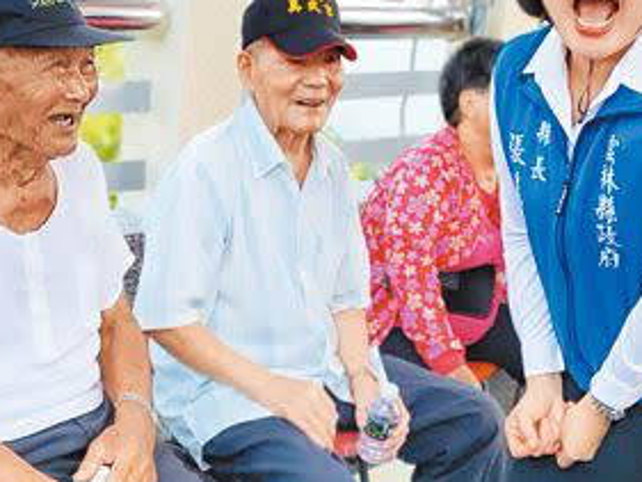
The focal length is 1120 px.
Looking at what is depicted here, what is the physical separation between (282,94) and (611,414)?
99cm

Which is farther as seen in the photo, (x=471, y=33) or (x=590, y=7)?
(x=471, y=33)

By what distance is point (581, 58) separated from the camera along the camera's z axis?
6.53 ft

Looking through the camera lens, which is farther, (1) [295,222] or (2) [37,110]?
(1) [295,222]

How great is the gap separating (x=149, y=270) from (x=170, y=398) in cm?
33

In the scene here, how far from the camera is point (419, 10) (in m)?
4.28

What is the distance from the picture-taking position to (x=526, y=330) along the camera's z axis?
2.22 meters

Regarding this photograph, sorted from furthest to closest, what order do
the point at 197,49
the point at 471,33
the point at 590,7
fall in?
1. the point at 471,33
2. the point at 197,49
3. the point at 590,7

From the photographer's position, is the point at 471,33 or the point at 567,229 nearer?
the point at 567,229

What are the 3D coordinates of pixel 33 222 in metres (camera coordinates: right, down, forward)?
(-0.54, -0.03, 2.05)

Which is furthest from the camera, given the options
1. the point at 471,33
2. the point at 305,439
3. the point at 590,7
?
the point at 471,33

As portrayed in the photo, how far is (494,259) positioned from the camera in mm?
3192

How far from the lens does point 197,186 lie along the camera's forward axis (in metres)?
2.40

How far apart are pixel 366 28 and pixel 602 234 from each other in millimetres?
2000

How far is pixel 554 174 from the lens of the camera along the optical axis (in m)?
2.01

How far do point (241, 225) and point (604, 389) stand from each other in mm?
865

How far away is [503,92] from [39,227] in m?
0.91

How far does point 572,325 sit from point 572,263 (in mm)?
136

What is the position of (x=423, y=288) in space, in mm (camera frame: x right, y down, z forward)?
(267, 126, 2970)

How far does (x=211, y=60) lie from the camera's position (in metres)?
3.33

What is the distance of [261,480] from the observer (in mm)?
2359

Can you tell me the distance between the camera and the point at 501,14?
462cm

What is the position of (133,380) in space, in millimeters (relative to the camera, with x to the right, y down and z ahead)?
(-381, 283, 2244)
